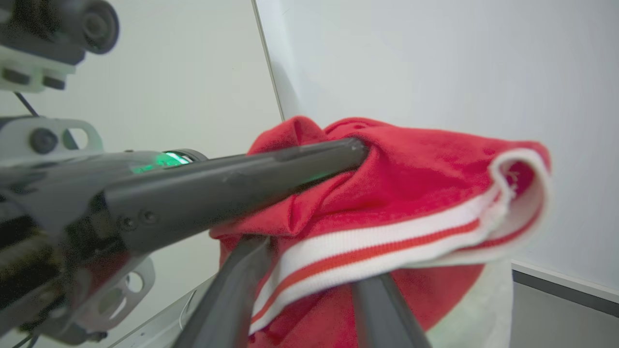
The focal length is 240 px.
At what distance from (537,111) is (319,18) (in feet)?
1.81

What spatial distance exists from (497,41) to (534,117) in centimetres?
17.6

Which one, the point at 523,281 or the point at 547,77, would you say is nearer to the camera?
the point at 547,77

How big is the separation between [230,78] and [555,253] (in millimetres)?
926

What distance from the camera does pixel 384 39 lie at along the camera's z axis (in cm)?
63.9

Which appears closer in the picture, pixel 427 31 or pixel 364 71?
pixel 427 31

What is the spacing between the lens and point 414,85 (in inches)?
25.10

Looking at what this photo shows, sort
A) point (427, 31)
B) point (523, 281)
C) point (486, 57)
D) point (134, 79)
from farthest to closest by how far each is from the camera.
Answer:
point (523, 281) > point (427, 31) > point (486, 57) > point (134, 79)

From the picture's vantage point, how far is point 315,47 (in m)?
0.71

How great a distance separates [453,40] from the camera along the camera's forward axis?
51.9cm

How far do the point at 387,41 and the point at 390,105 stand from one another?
0.17 metres

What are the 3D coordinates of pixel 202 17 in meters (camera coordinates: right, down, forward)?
(-0.218, -0.361, 0.474)

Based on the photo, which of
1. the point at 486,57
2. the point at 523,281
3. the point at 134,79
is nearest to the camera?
the point at 134,79

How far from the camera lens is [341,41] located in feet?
2.27

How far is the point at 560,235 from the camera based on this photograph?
0.52 meters

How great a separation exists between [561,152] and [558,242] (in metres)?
0.23

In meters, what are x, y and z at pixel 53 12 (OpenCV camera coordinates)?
(-0.080, -0.057, 0.067)

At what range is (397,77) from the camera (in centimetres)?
66.2

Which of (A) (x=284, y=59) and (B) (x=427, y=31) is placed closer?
(B) (x=427, y=31)

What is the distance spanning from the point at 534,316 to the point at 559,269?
0.14 m

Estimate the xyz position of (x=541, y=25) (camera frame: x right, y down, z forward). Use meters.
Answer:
(0.428, -0.307, 0.399)

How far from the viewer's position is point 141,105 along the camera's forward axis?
0.43 m

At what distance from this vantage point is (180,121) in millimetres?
503
